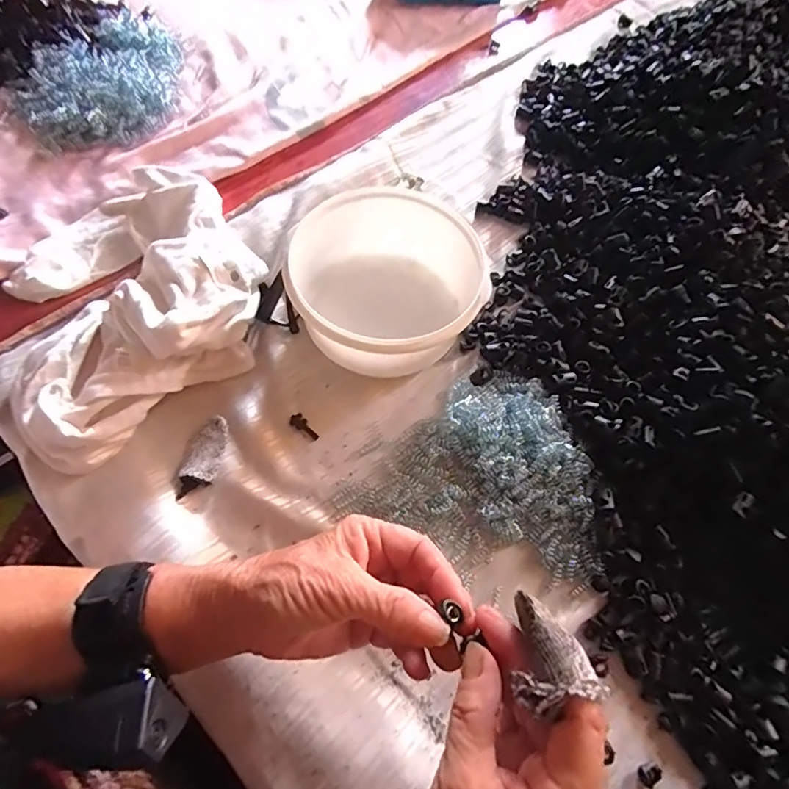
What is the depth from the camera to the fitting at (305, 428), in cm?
40.0
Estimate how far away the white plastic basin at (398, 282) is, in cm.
42.1
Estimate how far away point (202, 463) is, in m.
0.38
